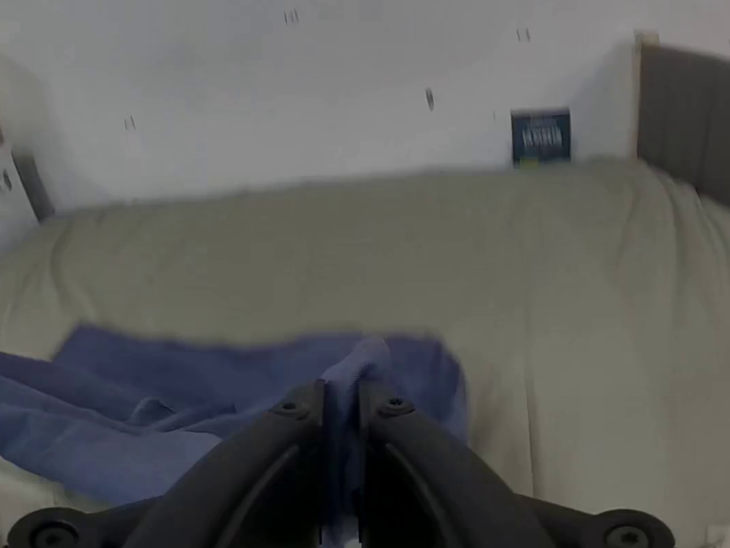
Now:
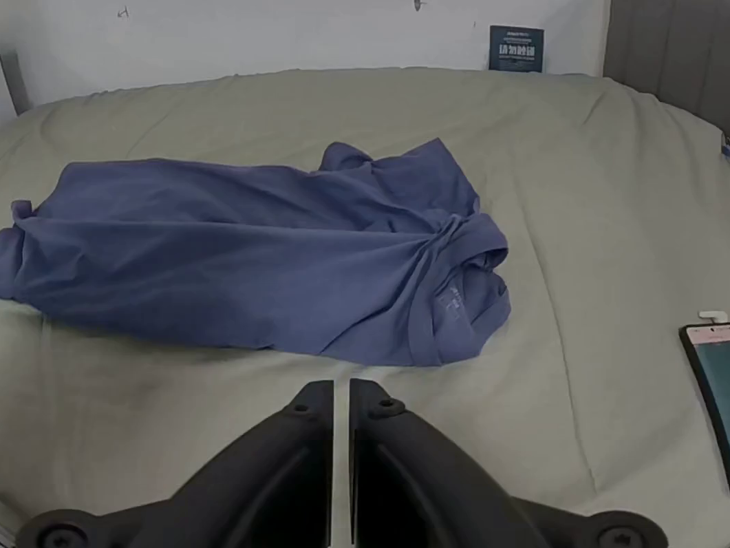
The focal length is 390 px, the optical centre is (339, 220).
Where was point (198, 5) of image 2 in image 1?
[202, 115]
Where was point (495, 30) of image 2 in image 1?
[516, 118]
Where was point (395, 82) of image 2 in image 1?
[409, 202]
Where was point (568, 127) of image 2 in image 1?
[598, 268]
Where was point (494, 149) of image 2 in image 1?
[509, 323]
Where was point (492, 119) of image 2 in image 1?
[511, 267]
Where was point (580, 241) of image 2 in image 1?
[589, 468]
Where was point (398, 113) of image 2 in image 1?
[407, 263]
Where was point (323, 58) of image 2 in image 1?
[336, 165]
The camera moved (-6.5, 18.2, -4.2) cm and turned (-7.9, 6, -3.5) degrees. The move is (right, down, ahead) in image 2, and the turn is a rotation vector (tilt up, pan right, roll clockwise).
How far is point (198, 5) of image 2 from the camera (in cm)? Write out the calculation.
In image 1: (202, 115)
Lens distortion: too large to triangulate
Depth by eye ≈ 108.3 cm
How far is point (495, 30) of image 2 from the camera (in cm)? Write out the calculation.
In image 1: (516, 118)
Lens distortion: too large to triangulate
Depth by eye ≈ 103.8 cm
